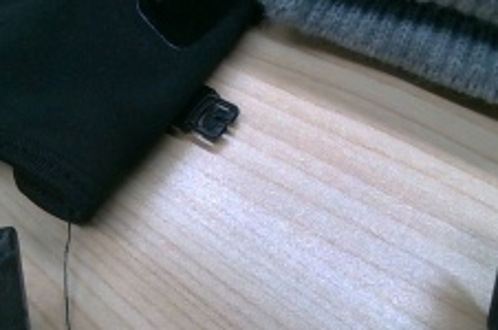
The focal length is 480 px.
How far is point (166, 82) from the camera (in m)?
0.113
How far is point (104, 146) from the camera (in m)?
0.103
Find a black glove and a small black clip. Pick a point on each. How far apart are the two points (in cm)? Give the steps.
Black glove: at (27, 51), depth ≈ 10.8 cm
Small black clip: at (212, 113), depth ≈ 11.7 cm
Difference across the image ≈ 4.4 cm
Depth difference = 11.7 − 10.8 = 0.9 cm
Total distance = √(difference across the image² + depth difference²) = √(4.4² + 0.9²) = 4.5 cm
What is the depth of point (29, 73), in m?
0.107
